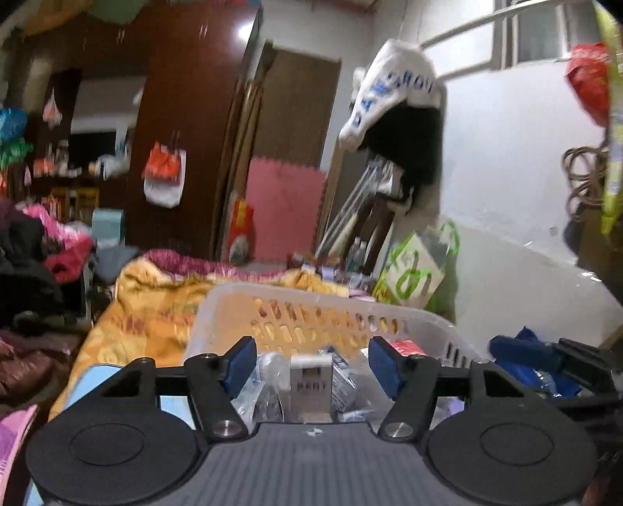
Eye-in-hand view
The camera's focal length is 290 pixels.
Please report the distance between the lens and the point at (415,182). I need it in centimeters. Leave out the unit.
122.5
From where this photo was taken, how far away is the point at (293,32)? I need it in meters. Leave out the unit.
2.090
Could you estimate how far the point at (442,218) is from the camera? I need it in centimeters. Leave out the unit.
114.4
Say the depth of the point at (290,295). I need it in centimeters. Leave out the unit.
30.5
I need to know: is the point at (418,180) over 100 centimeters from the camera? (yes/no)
Yes
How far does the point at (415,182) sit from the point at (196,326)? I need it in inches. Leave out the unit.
49.4
